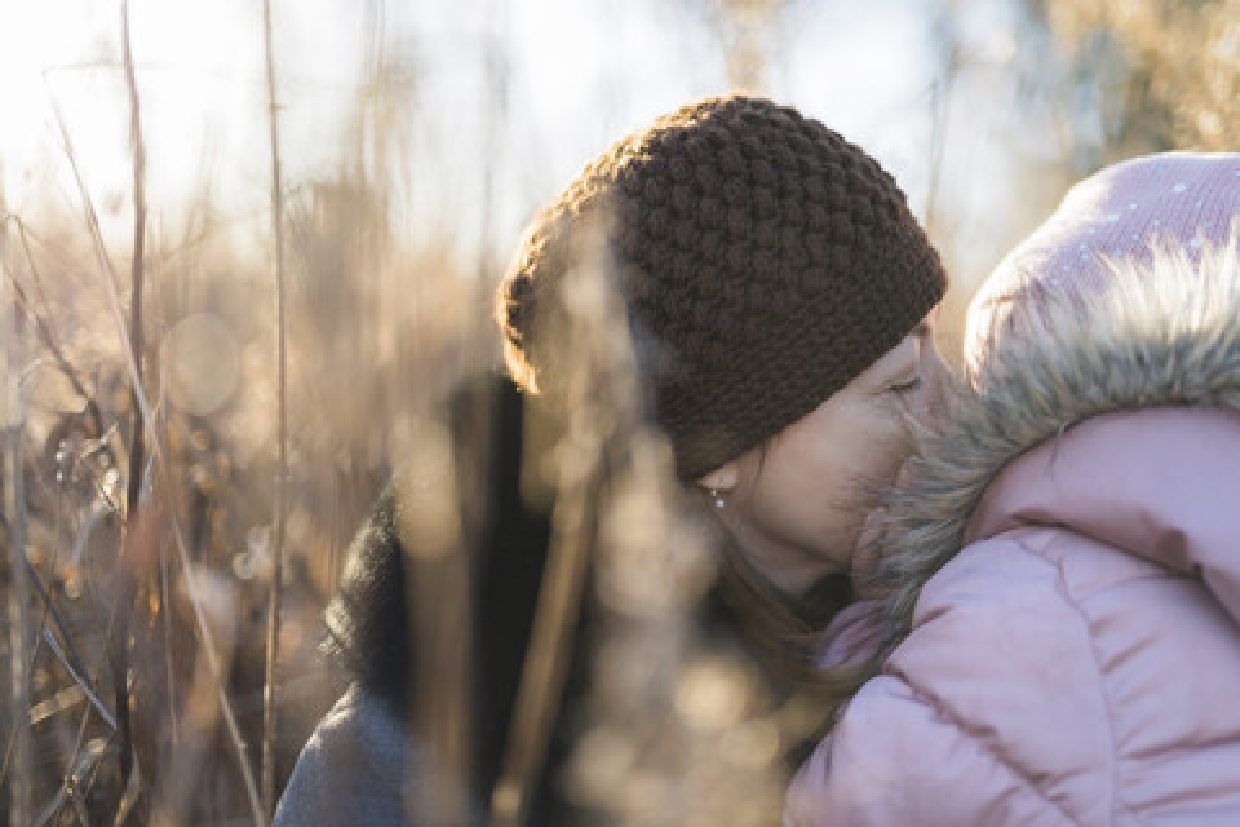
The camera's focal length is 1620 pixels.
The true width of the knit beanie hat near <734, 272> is 25.0cm.
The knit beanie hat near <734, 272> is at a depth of 91.5cm.
